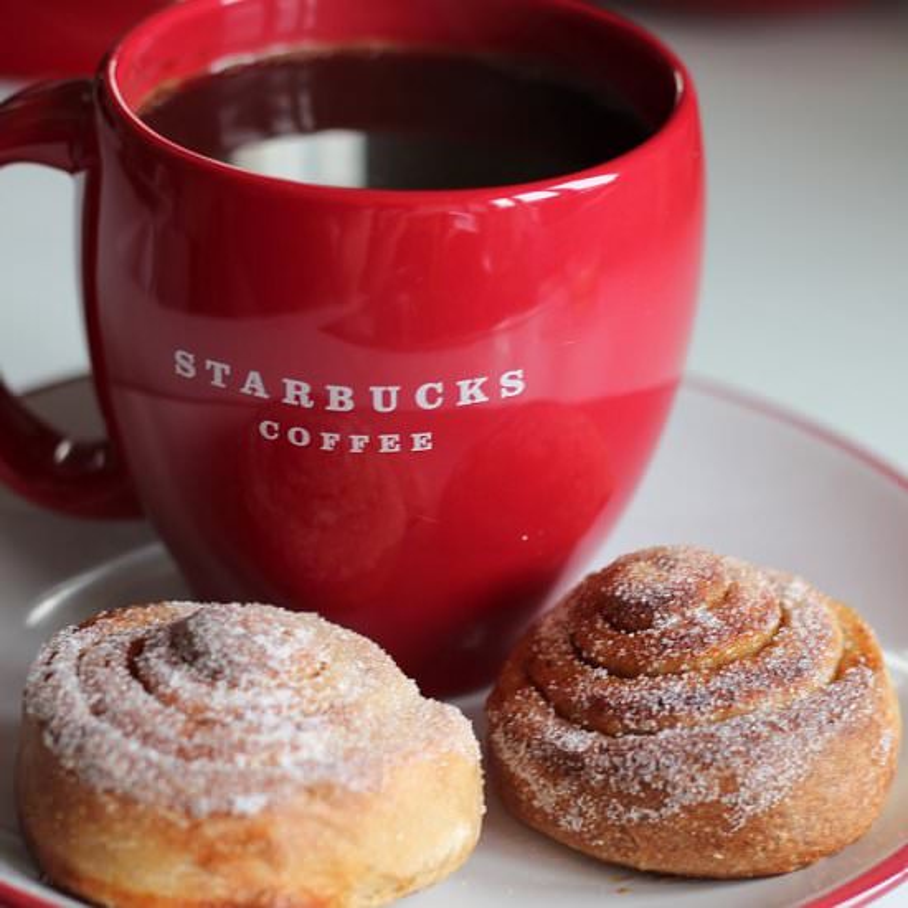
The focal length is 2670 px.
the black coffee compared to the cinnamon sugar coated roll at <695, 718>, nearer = cinnamon sugar coated roll
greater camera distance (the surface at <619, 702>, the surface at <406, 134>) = surface at <406, 134>
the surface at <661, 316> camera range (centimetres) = 39
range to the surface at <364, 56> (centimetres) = 43
